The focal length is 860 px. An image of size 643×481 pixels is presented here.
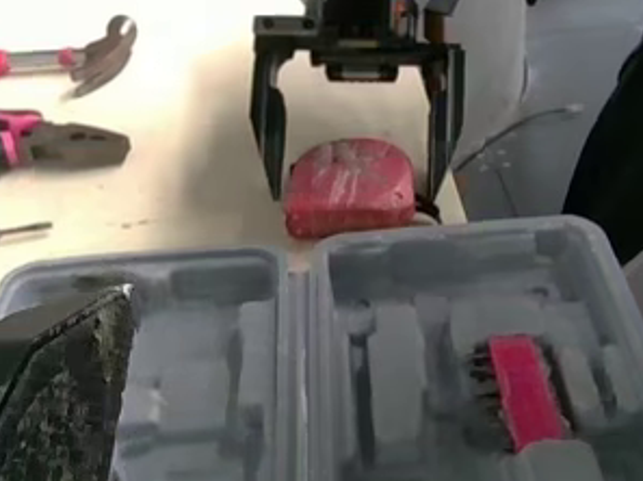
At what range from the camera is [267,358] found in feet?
1.017

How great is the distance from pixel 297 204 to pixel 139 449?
13.4 centimetres

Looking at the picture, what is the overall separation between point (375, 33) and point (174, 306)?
149mm

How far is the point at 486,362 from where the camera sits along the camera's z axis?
0.986 feet

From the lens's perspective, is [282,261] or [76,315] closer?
[76,315]

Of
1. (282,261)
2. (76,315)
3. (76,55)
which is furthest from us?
(76,55)

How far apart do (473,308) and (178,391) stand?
4.49 inches

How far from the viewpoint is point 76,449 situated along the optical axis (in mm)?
83

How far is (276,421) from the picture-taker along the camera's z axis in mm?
286

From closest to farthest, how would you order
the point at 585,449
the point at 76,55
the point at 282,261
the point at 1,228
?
the point at 585,449 → the point at 282,261 → the point at 1,228 → the point at 76,55

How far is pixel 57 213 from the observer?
1.356ft

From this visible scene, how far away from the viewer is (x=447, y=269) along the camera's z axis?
0.346m

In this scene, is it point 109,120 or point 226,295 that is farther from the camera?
point 109,120

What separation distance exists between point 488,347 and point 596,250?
0.215 feet

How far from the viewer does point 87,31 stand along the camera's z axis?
0.565 meters

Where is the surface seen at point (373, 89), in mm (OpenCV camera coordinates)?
(30, -84, 475)

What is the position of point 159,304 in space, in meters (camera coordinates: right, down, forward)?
(-0.064, 0.025, 0.343)

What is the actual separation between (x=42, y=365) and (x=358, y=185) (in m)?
0.310

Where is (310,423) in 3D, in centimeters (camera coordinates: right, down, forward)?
(-0.3, 6.0, 28.5)

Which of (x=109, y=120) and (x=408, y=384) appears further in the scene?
(x=109, y=120)

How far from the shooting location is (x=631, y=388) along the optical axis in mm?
284

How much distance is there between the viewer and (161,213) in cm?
40.8

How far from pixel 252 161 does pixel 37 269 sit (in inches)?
4.95
